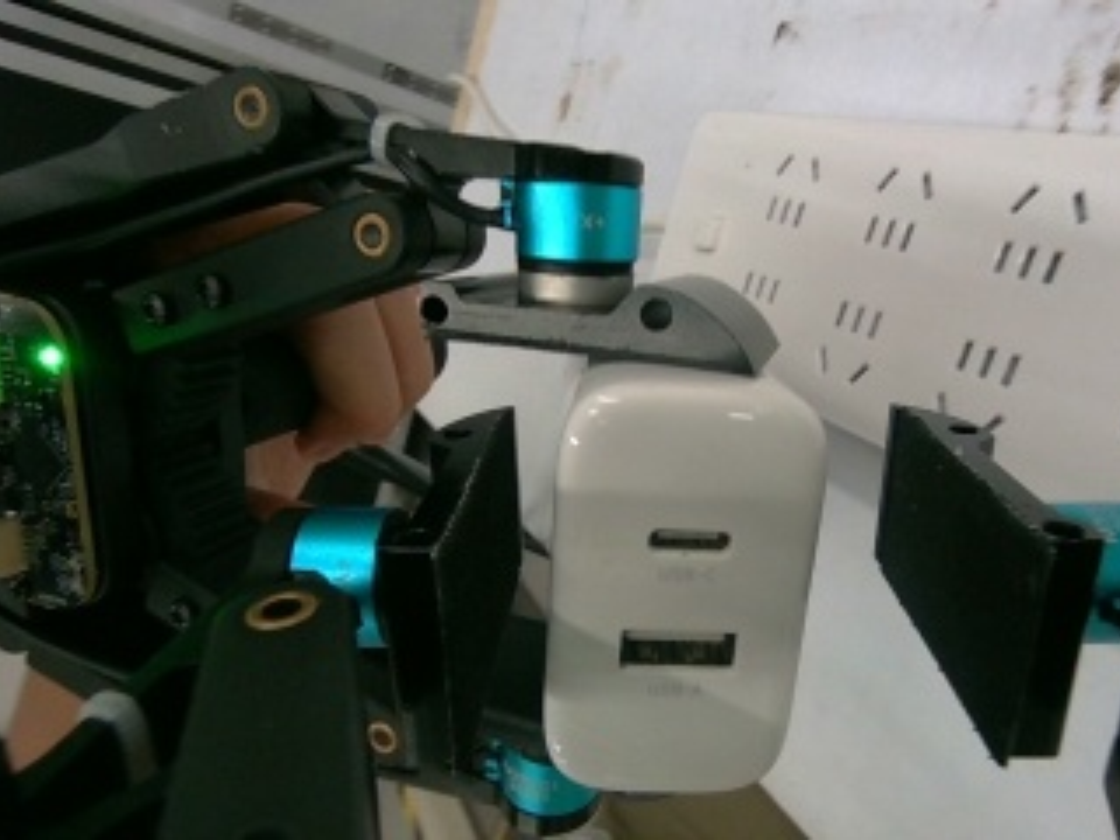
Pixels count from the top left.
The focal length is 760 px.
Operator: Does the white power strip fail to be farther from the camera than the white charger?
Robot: no
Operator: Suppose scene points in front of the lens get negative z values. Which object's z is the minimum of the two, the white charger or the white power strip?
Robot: the white power strip
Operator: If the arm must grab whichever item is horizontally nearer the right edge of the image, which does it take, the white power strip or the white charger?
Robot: the white power strip
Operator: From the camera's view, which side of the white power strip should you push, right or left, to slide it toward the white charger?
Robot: right
